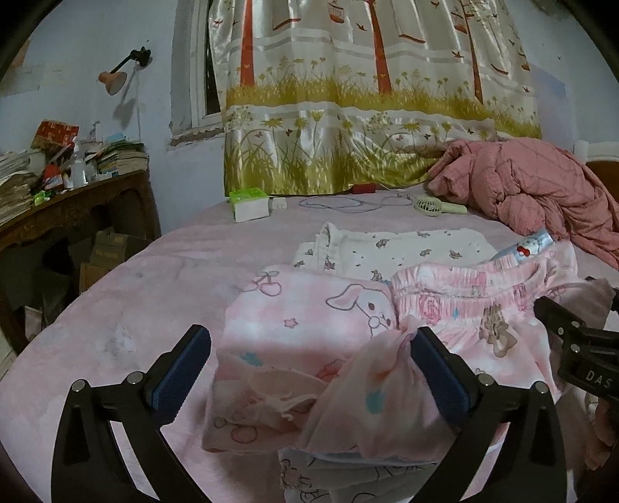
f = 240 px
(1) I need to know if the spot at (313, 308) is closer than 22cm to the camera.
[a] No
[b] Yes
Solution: [b] Yes
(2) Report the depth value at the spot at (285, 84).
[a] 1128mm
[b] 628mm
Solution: [b] 628mm
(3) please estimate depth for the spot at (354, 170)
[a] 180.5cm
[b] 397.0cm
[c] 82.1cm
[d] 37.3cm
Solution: [c] 82.1cm
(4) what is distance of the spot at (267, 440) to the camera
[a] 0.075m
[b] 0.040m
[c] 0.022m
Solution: [a] 0.075m
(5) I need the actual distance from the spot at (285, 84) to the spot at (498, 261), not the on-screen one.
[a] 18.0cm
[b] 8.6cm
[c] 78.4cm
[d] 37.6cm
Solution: [c] 78.4cm
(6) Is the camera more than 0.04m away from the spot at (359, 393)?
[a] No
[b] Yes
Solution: [b] Yes
